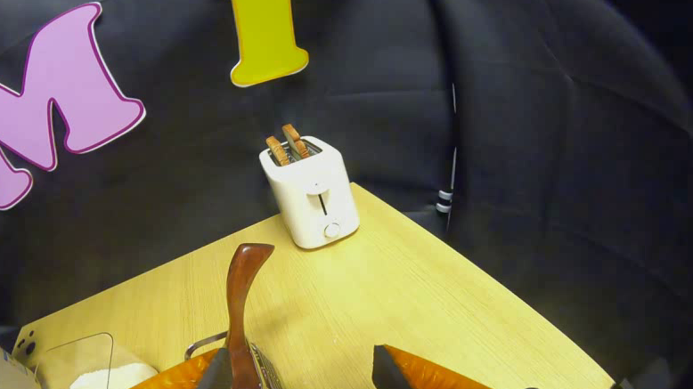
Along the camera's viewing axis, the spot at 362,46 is 0.514 m out.
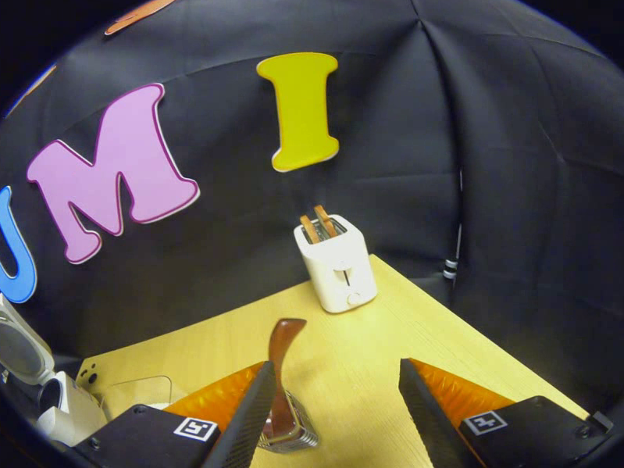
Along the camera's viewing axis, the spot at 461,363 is 0.283 m out.
